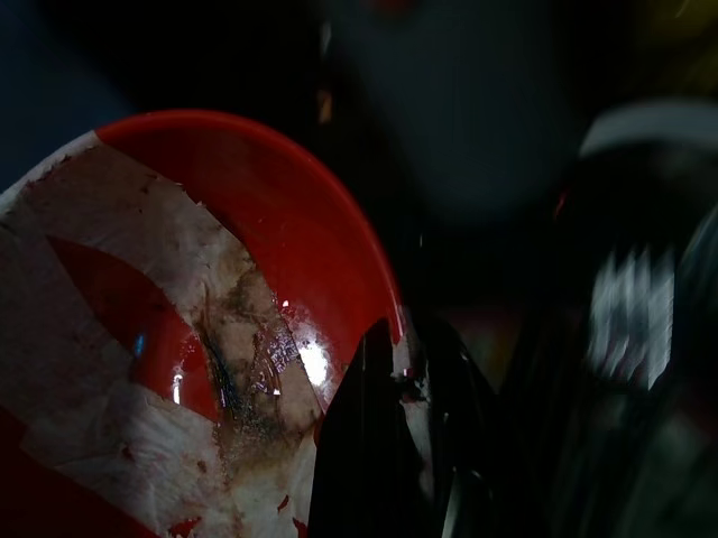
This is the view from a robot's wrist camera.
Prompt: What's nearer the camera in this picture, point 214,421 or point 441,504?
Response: point 441,504

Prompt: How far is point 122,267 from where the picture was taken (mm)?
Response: ~158 millimetres

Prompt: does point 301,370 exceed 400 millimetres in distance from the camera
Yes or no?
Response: no

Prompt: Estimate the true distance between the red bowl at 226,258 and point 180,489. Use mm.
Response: ~79 millimetres

